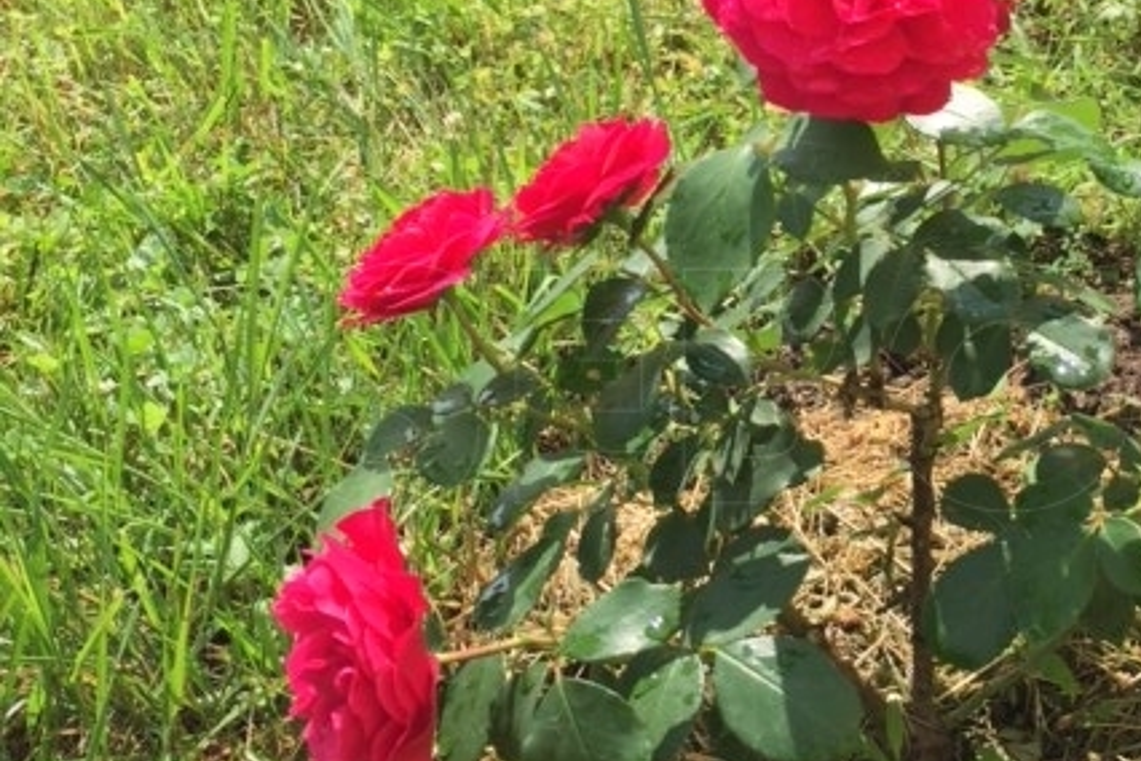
Question: Find the depth of the thorny stem at (922, 580). In millimetres, please. Answer in JSON.
Answer: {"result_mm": 880}

Question: How much is the distance from the red rose bloom at (362, 671) to the rose bush at (842, 322)? In millimetres, please. Answer in JSON.
Answer: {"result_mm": 187}

Question: Which is further into the scene, the rose bush at (842, 322) or pixel (298, 435)? Answer in JSON.
Answer: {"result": "pixel (298, 435)"}

Question: What's the 3D distance the thorny stem at (922, 580) to pixel (215, 593)? In millimetres, please. Answer in JSON.
Answer: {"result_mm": 281}

